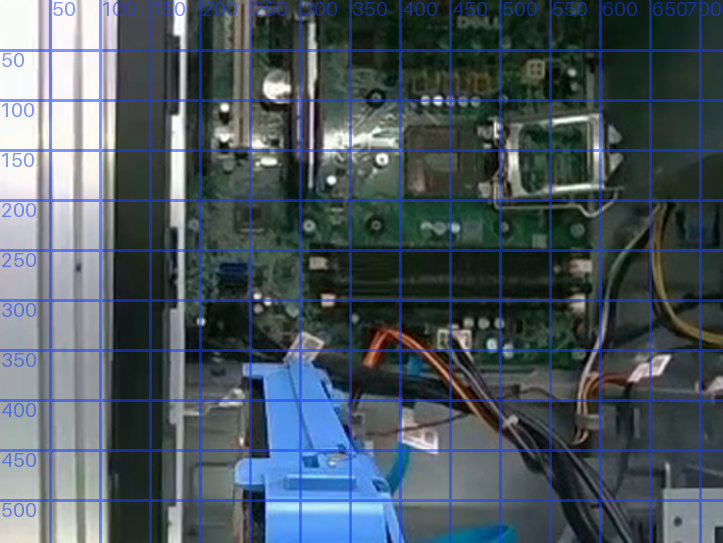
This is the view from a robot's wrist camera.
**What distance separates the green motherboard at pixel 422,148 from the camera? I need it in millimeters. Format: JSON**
{"answer_mm": 484}

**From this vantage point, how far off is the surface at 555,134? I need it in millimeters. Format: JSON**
{"answer_mm": 495}

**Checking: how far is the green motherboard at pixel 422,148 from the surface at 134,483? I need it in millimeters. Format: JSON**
{"answer_mm": 272}

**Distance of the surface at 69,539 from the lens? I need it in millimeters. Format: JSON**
{"answer_mm": 447}

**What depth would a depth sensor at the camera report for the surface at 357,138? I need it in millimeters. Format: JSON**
{"answer_mm": 482}

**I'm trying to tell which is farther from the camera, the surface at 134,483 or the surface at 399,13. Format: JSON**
{"answer": "surface at 399,13"}

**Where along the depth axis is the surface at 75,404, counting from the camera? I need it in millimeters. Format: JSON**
{"answer_mm": 459}

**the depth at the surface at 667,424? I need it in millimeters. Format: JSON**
{"answer_mm": 395}

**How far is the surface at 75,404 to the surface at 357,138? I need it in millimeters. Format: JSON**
{"answer_mm": 229}

